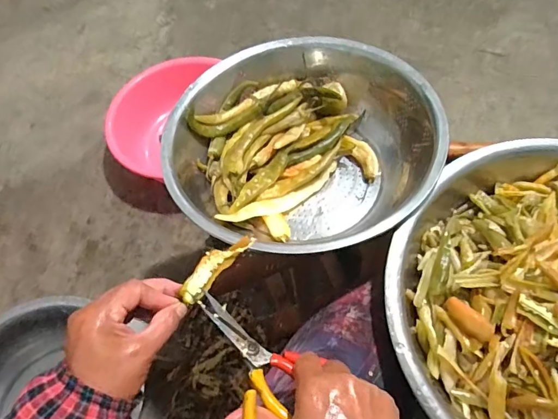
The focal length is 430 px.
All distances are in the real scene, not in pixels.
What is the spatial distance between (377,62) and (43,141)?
97.0 cm

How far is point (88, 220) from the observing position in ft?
3.393

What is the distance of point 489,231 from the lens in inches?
17.76

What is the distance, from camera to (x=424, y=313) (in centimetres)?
44.7

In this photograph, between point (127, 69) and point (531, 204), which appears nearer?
point (531, 204)

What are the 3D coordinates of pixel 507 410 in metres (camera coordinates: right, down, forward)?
(0.213, 0.187, 0.398)

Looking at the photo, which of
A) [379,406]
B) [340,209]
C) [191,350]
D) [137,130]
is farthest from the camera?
[137,130]

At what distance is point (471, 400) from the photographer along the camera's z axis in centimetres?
41.5

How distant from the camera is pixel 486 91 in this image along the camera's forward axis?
3.935 feet

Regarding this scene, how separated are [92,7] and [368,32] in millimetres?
962

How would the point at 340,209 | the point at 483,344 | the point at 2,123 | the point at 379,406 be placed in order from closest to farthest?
the point at 379,406 < the point at 483,344 < the point at 340,209 < the point at 2,123

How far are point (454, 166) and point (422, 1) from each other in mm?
1191

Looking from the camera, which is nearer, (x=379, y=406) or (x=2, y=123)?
(x=379, y=406)

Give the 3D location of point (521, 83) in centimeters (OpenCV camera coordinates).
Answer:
(68.0, -35.2, 119.9)

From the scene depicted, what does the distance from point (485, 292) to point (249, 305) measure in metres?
0.555

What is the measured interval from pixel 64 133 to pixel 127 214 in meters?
0.351

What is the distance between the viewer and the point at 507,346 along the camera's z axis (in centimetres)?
39.4

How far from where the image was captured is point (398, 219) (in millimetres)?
444

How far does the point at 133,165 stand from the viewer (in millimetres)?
1015

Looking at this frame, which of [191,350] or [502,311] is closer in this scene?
[502,311]

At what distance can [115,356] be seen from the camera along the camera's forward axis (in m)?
0.327

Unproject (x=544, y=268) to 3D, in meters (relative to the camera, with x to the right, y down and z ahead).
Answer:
(0.253, 0.056, 0.408)
